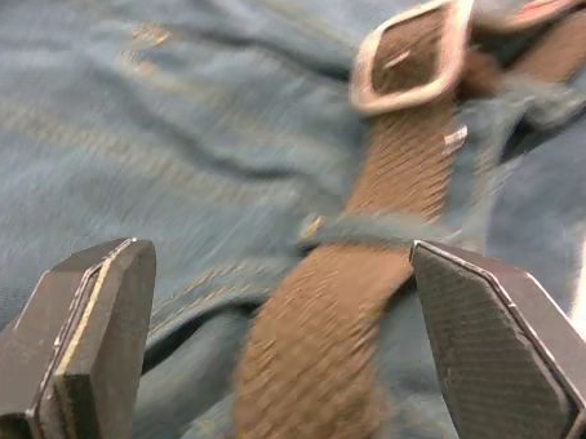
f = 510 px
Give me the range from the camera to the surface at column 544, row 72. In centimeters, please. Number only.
25.1
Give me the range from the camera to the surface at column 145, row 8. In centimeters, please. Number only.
27.5
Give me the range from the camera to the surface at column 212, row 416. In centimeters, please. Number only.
12.4
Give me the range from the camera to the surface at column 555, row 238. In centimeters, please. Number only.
20.6
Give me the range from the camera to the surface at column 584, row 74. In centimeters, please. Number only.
25.2
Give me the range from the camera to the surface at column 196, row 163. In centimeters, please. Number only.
19.9
